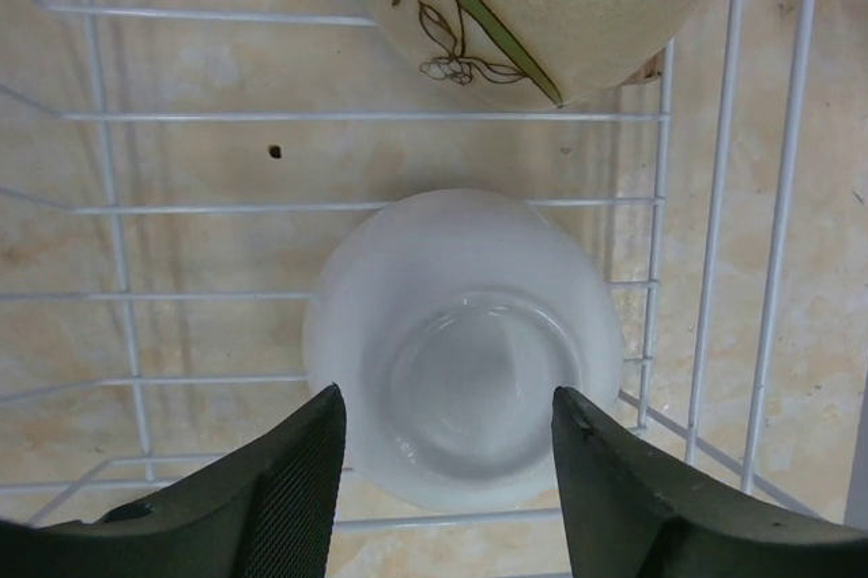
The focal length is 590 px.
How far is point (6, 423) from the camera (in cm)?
23.4
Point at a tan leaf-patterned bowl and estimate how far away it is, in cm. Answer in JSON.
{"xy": [533, 53], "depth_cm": 15.7}
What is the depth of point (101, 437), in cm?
23.9
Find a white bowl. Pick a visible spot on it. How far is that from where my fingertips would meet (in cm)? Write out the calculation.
Where the fingertips would meet: at (449, 403), depth ≈ 14.9 cm
White bowl: at (461, 313), depth ≈ 16.2 cm
Forward = object depth - fingertip depth = 16.2 - 14.9 = 1.3 cm
Right of the fingertips ≈ 0.3 cm
Down from the fingertips ≈ -2.3 cm
Total distance = √(forward² + right² + down²) = √(1.3² + 0.3² + (-2.3)²) = 2.7 cm
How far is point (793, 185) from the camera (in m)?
0.242
